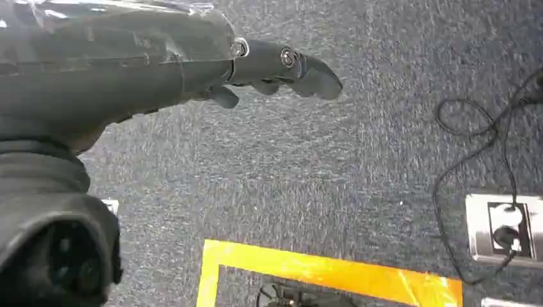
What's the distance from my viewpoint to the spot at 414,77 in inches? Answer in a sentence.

Along the camera's viewing axis, the spot at 414,77 is 20.6 inches out.

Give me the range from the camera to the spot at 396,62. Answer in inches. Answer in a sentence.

The distance from the camera to the spot at 396,62 comes out to 21.4 inches.

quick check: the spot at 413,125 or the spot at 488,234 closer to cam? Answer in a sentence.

The spot at 413,125 and the spot at 488,234 differ in depth, and the closer of them is the spot at 488,234.

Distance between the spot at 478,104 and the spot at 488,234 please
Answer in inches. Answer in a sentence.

From the spot at 478,104 to the spot at 488,234 it is 8.6 inches.

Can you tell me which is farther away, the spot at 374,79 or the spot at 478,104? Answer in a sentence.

Between the spot at 374,79 and the spot at 478,104, the more distant from the lens is the spot at 374,79.

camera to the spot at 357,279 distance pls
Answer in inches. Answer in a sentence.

The spot at 357,279 lies at roughly 19.8 inches from the camera.

